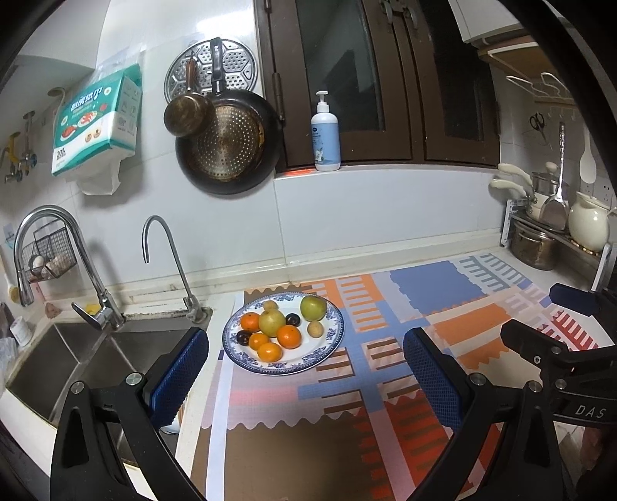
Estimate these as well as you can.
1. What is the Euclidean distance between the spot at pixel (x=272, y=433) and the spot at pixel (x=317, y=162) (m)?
~0.509 meters
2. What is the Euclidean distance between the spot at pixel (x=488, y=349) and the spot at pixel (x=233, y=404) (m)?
~0.414 meters
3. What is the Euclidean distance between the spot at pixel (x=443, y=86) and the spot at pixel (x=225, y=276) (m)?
~0.815 meters
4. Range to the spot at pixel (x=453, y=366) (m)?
It's 0.072 meters away.
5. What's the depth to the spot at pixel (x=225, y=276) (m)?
The camera is 0.549 meters from the spot at pixel (x=225, y=276).
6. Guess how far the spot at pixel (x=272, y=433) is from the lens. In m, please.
Close to 0.239 meters.
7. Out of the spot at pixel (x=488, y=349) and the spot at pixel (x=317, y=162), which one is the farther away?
The spot at pixel (x=317, y=162) lies farther out.
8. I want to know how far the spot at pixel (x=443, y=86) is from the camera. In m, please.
The depth is 0.459 meters.
